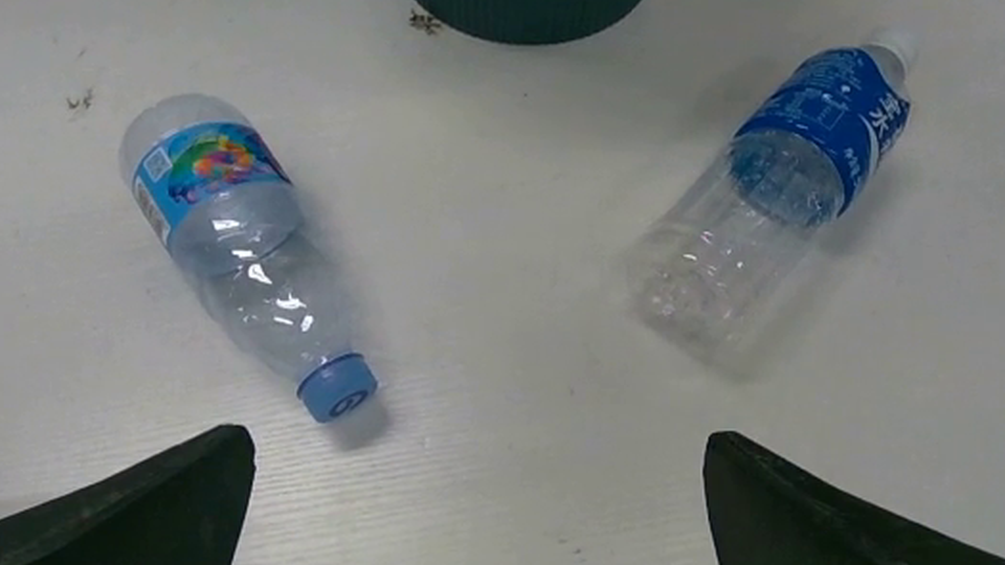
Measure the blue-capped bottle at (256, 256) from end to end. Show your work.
True span ≈ 16.3 cm
Edges: (156, 106), (357, 407)
Span in the image = sqrt((357 - 156)^2 + (407 - 106)^2) = 362 px
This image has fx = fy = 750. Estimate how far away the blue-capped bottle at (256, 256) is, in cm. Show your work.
Depth = focal length * true span / span in the image = 750 * 16.3 / 362 = 33.8 cm
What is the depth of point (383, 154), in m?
0.406
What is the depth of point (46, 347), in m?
0.356
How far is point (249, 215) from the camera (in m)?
0.323
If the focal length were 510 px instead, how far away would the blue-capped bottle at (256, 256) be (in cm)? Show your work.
Depth = focal length * true span / span in the image = 510 * 16.3 / 362 = 23.0 cm
